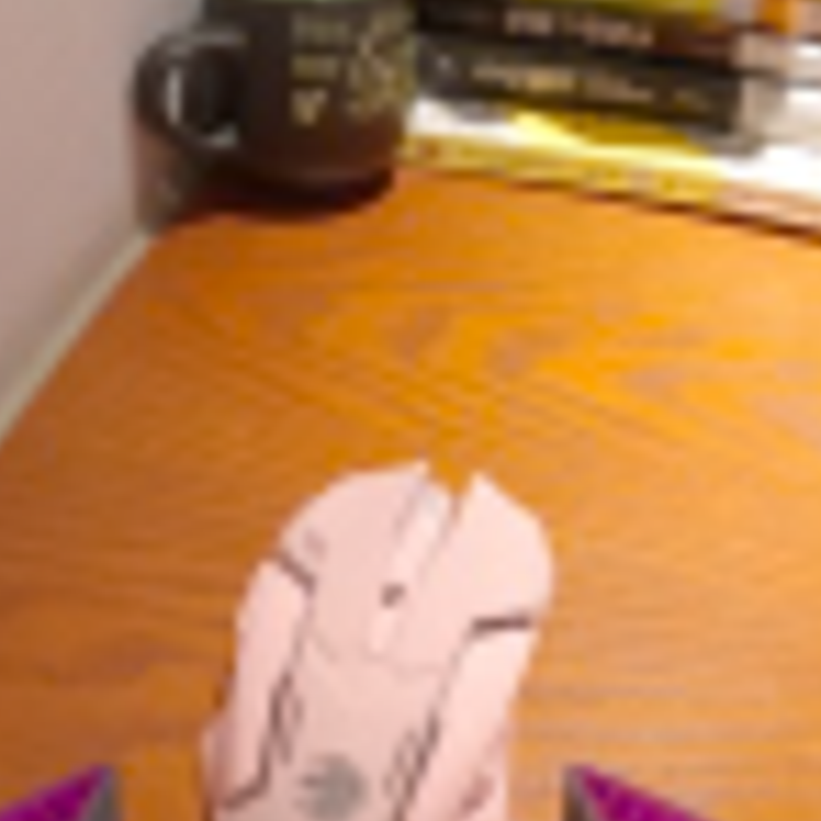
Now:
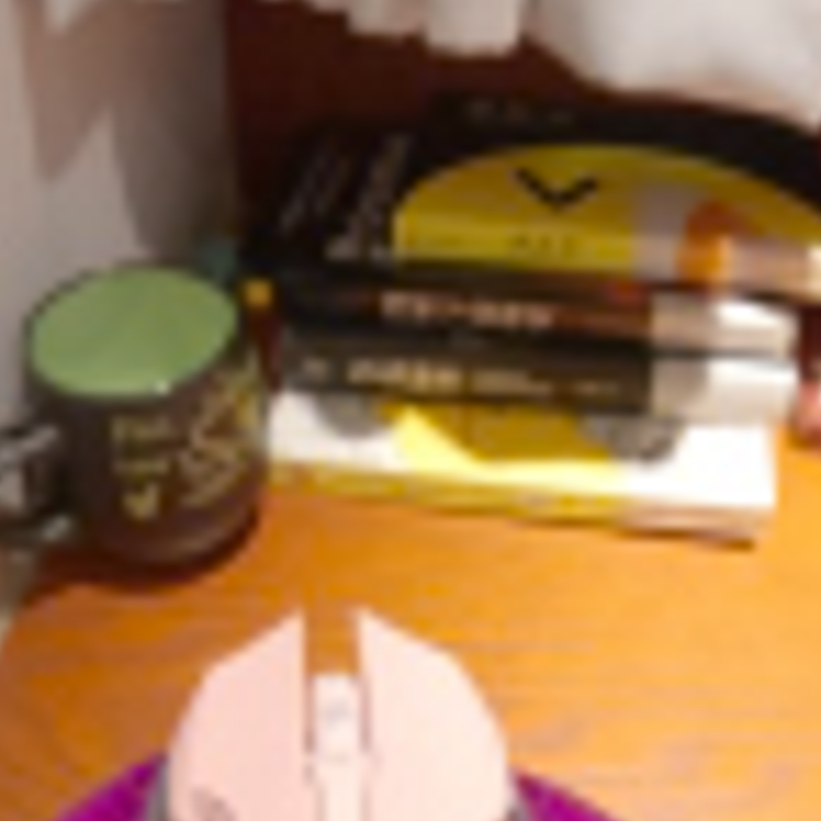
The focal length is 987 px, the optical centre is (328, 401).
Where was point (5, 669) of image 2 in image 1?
[148, 273]
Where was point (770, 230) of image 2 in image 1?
out of view
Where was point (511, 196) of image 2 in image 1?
out of view
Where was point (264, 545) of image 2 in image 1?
[394, 204]
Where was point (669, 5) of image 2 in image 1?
out of view
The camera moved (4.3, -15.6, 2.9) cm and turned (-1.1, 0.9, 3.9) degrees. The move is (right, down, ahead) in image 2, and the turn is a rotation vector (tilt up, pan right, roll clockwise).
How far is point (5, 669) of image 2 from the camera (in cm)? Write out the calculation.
In image 1: (148, 273)
Lens distortion: too large to triangulate
Depth by eye ≈ 35.3 cm
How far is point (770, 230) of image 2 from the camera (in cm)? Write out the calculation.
In image 1: out of view, so can't triangulate
Depth by eye ≈ 39.4 cm
